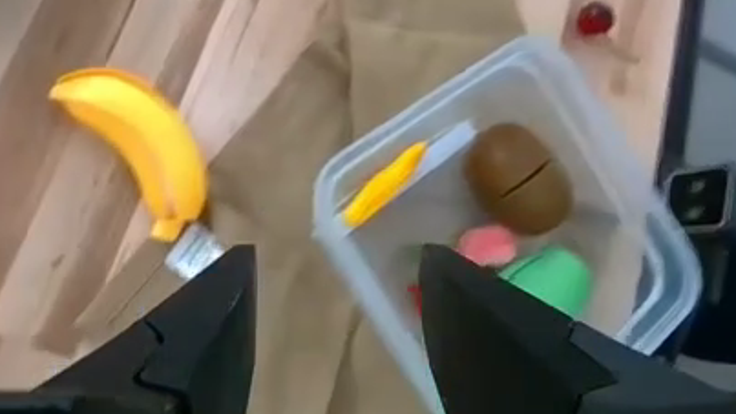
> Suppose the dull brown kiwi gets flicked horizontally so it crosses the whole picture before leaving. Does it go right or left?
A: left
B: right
A
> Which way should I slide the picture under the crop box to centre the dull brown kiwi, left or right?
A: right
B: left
B
